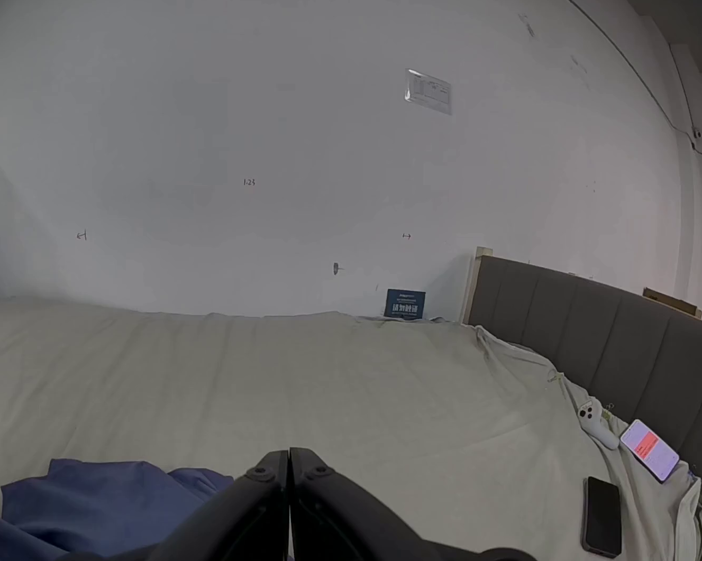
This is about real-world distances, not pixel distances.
1. How much is the distance from the spot at pixel (472, 239) to the spot at pixel (508, 163)? Tell me briefly.
About 44.0 centimeters, straight-line.
2. which one closer to camera, the spot at pixel (508, 163) or the spot at pixel (366, 481)? Tell me briefly.
The spot at pixel (366, 481) is closer.
3. does the camera sit more than 28 centimeters from the spot at pixel (194, 404)
(yes/no)
Yes.
4. How far does the camera sit from the spot at pixel (184, 228)? Tell me briefly.
The spot at pixel (184, 228) sits about 91.9 centimeters away.
